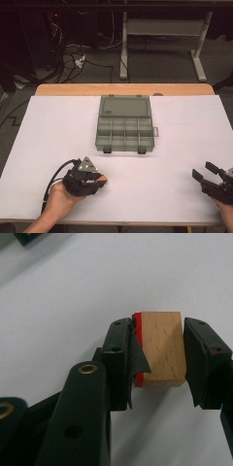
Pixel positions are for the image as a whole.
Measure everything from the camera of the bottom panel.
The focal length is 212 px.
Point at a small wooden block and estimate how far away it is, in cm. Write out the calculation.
Position in the image: (162, 348)
Edges: (143, 349), (184, 349)
Span in the image = 184 - 143 = 41 px
Actual span ≈ 1.9 cm
Depth = focal length · actual span / span in the image = 212 · 1.9 / 41 = 9.8 cm
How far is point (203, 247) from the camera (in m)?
0.148
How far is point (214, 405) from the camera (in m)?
0.085
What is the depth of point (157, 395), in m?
0.113
